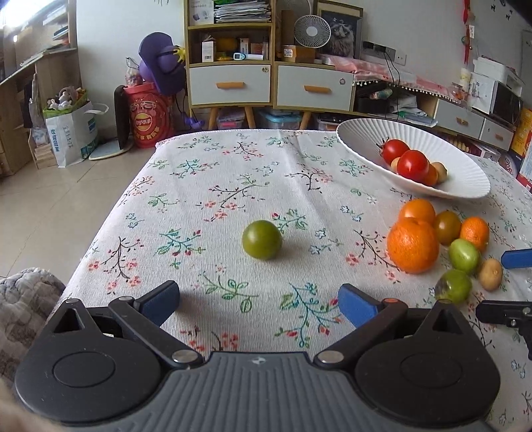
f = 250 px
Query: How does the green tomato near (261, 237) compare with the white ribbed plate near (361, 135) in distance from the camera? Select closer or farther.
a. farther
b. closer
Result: b.
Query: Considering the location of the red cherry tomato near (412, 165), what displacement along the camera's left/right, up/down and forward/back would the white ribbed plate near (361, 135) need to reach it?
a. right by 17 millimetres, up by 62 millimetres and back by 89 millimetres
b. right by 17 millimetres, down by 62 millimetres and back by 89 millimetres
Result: b.
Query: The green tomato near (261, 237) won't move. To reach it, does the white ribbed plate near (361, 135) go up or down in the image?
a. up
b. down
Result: b.
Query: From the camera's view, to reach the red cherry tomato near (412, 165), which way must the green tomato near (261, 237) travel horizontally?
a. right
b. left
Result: a.
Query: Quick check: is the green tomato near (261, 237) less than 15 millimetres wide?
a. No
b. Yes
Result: a.
